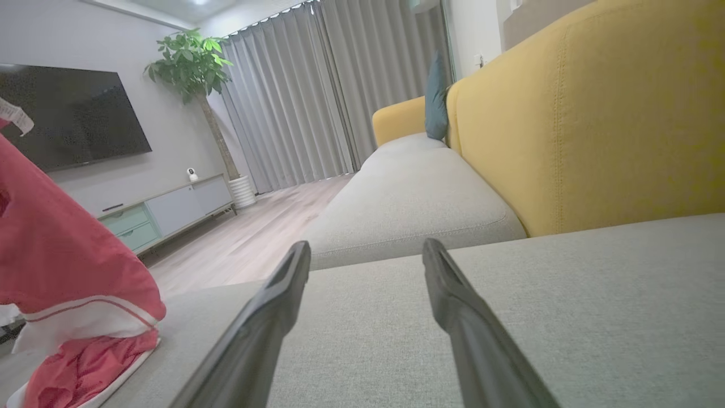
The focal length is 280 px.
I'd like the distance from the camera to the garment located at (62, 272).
11.9 inches, roughly.
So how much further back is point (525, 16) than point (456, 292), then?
It's 42.3 inches farther away.
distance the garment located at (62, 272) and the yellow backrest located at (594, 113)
My estimate is 28.9 inches.
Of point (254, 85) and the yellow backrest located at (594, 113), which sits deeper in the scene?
Point (254, 85) lies farther out.
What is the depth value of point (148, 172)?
I'd say 101.8 inches.
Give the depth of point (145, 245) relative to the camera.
It's 83.0 inches away.
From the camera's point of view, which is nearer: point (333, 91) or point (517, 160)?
That would be point (517, 160).
